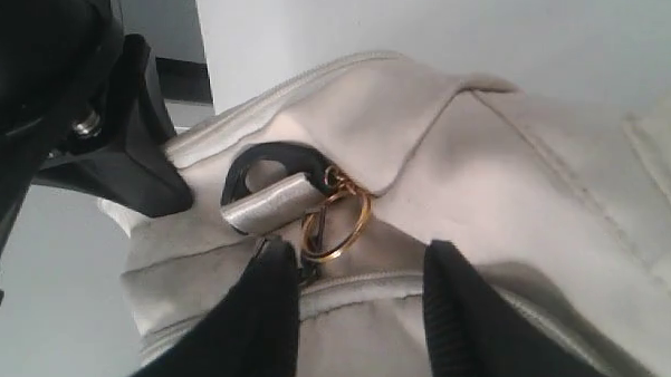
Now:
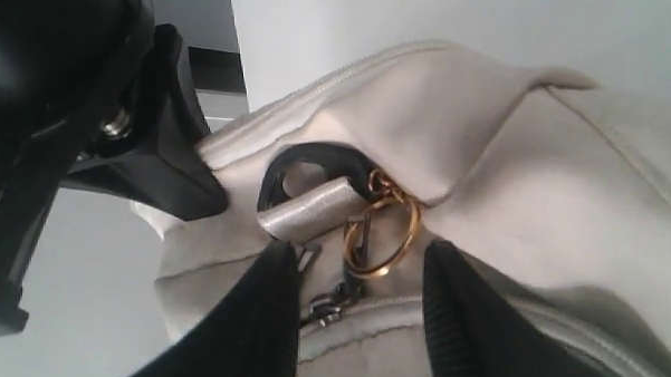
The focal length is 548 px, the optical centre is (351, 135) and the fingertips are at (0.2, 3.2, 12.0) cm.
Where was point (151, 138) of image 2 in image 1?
[119, 138]
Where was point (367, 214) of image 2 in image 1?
[323, 206]
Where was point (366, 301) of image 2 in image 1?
[321, 282]
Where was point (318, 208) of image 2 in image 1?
[278, 201]
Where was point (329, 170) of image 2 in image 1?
[289, 166]
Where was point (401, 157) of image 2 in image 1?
[352, 154]
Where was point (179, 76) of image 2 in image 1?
[146, 82]
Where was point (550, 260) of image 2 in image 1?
[481, 239]
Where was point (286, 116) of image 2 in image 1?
[248, 118]
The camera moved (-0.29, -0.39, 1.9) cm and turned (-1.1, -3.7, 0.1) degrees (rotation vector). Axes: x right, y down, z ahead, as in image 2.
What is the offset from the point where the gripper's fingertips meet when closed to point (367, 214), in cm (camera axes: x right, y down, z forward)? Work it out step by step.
In image 1: (323, 206)
Lens distortion: small
Corrected for the turn = (323, 206) rotated by (1.1, 3.7, -0.1) degrees = (359, 195)
Shift in y = 195 - 214 = -19 px
Pixels from centre = 195 - 135 = 60 px
Depth = (focal length × move down - pixels from centre × move ahead) / shift = (548 × (-0.39) - 60 × 1.9) / (-19) = (-213.72 - 114) / (-19) = -327.72 / (-19) = 17.2 cm
Right of the camera = (x - centre x) × depth / focal length = (367 - 351) × 17.2 / 548 = 0.5 cm
Down from the camera = (y - centre y) × depth / focal length = (214 - 135) × 17.2 / 548 = 2.5 cm
Offset = (right, down, depth) - fingertips = (0.5, 2.5, 17.2) - (0.2, 3.2, 12.0) = (0.3, -0.7, 5.2) cm
Would closing now pinch that exact spot? no
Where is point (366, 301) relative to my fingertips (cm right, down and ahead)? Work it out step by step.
In image 1: (321, 282)
Lens distortion: small
Corrected for the turn = (321, 282) rotated by (1.1, 3.7, -0.1) degrees = (357, 271)
Shift in y = 271 - 301 = -30 px
Pixels from centre = 271 - 135 = 136 px
Depth = (focal length × move down - pixels from centre × move ahead) / shift = (548 × (-0.39) - 136 × 1.9) / (-30) = (-213.72 - 258.4) / (-30) = -472.12 / (-30) = 15.7 cm
Right of the camera = (x - centre x) × depth / focal length = (366 - 351) × 15.7 / 548 = 0.4 cm
Down from the camera = (y - centre y) × depth / focal length = (301 - 135) × 15.7 / 548 = 4.8 cm
Offset = (right, down, depth) - fingertips = (0.4, 4.8, 15.7) - (0.2, 3.2, 12.0) = (0.2, 1.6, 3.7) cm
Would closing now pinch that exact spot? no
